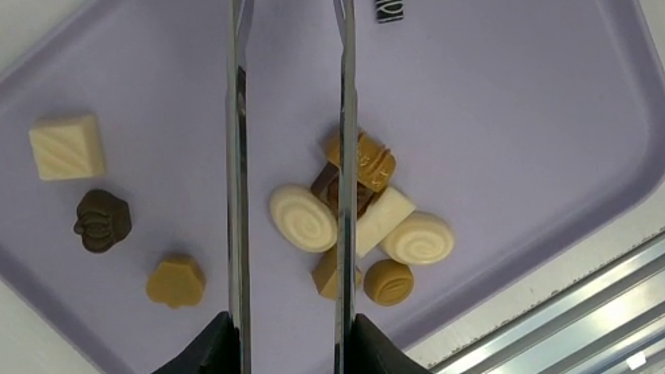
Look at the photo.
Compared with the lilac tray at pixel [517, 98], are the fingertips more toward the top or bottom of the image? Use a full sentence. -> The fingertips are nearer the bottom of the image than the lilac tray at pixel [517, 98].
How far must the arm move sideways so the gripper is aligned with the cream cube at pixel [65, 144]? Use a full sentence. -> To be in line with the cream cube at pixel [65, 144], the fingertips should slide 9.7 cm left.
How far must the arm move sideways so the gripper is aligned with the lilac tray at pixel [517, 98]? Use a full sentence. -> To be in line with the lilac tray at pixel [517, 98], the fingertips should slide 10.6 cm right.
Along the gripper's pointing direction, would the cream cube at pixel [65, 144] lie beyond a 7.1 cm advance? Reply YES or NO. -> YES
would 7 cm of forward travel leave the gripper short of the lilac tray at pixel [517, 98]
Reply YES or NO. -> YES
